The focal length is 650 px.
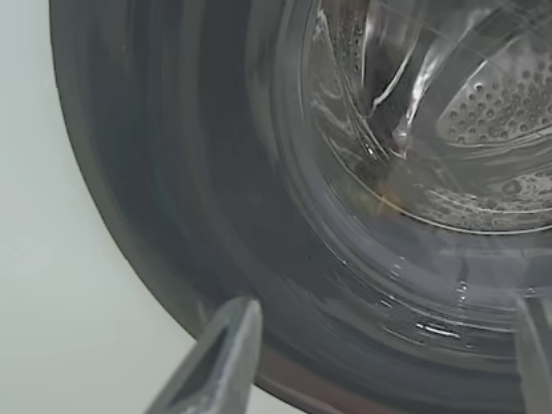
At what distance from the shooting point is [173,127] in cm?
36.1

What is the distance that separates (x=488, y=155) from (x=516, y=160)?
1.8 centimetres

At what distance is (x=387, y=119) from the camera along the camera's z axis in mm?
392

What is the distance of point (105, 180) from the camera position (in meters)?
0.374

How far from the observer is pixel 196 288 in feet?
1.306

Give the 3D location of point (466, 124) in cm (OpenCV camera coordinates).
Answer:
(11.5, -5.0, 39.1)

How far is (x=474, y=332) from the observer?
0.420 meters

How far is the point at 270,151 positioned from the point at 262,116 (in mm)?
20

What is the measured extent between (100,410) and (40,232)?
0.163 meters

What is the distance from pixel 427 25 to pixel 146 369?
0.304 m

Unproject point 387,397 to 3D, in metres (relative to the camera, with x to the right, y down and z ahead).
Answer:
(0.073, 0.126, 0.416)

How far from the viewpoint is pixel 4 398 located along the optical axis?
51.5 centimetres

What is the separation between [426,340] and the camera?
16.44 inches

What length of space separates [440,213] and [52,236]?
0.244 meters

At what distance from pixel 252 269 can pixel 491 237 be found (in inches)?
6.26

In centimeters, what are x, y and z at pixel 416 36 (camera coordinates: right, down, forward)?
(7.8, -9.3, 36.5)

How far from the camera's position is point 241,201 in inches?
15.17

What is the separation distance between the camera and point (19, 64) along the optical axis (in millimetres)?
375
